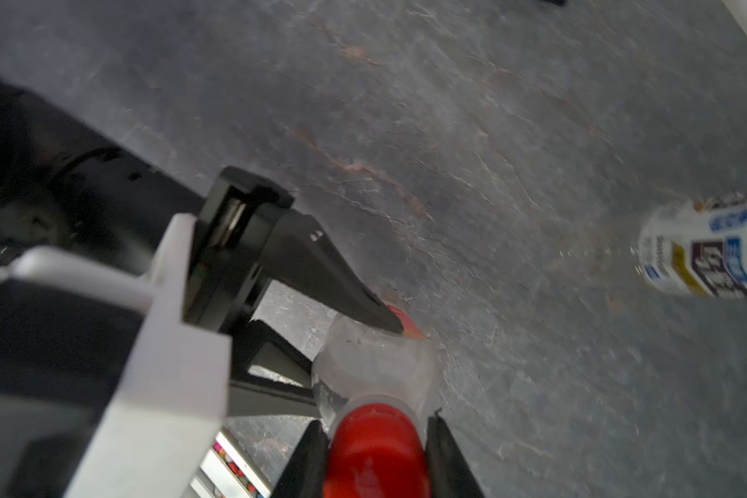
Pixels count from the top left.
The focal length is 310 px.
The distance from the gripper fingertips to the red cap seen at column 373, row 472 is what (centimeters)? 2.2 centimeters.
